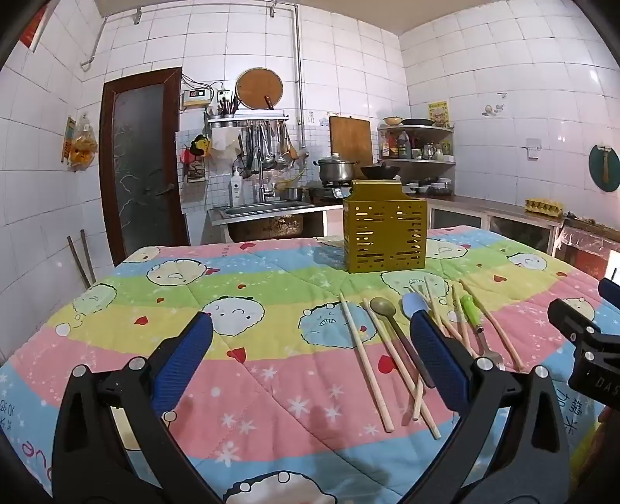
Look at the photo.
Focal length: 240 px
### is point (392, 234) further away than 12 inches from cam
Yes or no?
yes

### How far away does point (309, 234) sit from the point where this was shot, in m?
Looks like 1.48 meters.

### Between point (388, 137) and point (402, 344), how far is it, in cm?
~226 centimeters

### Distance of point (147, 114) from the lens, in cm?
Estimated at 122 centimeters.

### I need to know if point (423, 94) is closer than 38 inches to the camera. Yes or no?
no

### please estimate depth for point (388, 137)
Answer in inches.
It's about 81 inches away.

